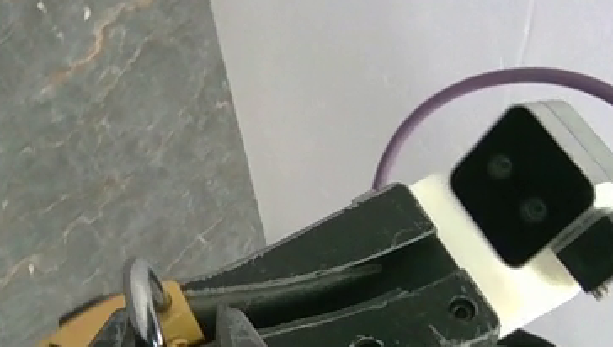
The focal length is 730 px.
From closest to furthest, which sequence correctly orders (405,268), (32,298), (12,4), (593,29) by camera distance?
(405,268)
(32,298)
(12,4)
(593,29)

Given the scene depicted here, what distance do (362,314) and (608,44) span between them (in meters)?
0.499

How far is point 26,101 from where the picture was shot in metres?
0.470

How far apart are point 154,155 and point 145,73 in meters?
0.069

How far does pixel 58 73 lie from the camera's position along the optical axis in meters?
0.502

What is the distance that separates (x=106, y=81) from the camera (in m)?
0.549

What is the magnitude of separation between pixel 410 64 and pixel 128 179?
28.7 centimetres

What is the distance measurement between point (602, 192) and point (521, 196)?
2.4 centimetres

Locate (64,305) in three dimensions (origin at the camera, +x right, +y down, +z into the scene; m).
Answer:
(-0.163, 0.088, 0.468)

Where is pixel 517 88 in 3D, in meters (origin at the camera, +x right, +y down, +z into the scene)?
(0.175, -0.070, 0.664)

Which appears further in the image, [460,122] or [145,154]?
[460,122]

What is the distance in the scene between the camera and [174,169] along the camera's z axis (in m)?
0.608

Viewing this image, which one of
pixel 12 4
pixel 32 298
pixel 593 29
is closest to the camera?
pixel 32 298

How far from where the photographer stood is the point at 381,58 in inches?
27.66

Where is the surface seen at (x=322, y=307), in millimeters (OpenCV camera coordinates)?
(4, 41, 222)

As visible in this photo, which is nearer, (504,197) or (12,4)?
(504,197)

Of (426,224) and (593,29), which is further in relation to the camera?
(593,29)

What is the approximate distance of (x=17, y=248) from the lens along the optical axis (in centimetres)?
44.0

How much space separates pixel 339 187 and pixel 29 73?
1.157ft

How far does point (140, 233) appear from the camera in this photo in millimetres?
553

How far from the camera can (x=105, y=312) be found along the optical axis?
15.8 cm

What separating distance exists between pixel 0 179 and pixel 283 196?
352mm

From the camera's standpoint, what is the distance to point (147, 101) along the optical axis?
1.942 ft
